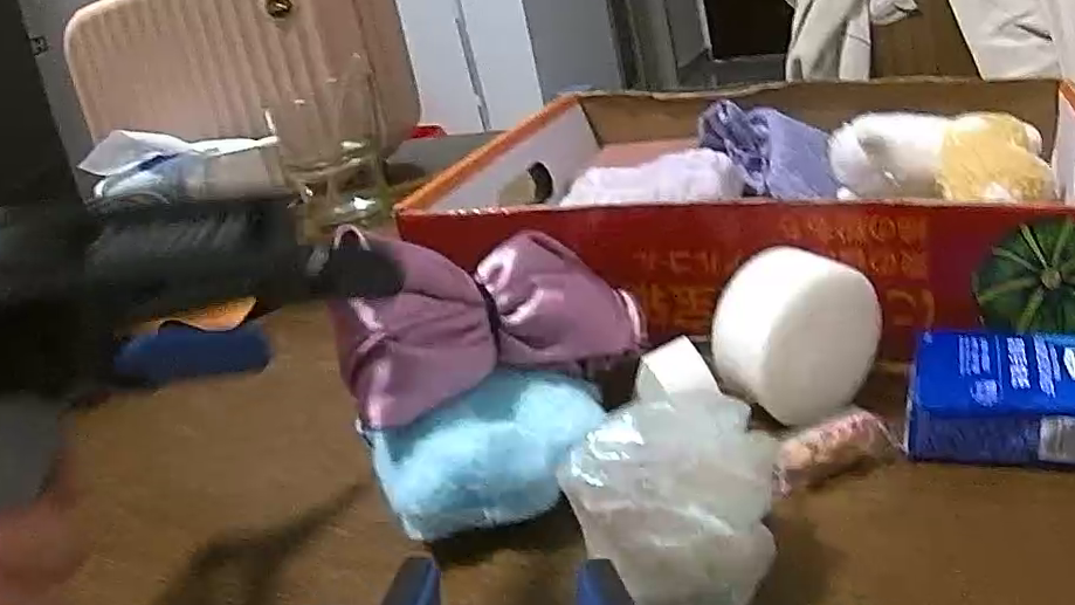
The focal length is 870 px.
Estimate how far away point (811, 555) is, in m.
0.255
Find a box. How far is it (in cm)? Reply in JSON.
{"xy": [945, 266], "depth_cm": 30.1}
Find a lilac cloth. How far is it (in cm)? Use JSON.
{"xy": [783, 155], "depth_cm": 46.9}
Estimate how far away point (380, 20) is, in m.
0.742
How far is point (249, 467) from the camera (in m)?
0.376
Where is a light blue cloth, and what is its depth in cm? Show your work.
Pixel: (483, 456)
Endpoints: (390, 503), (599, 404)
Size in pixels = √((599 − 390)² + (503 − 404)²) = 231 px
True size ≈ 7.9 cm
Depth = focal length × true size / size in pixels = 870 × 7.9 / 231 = 29.8 cm
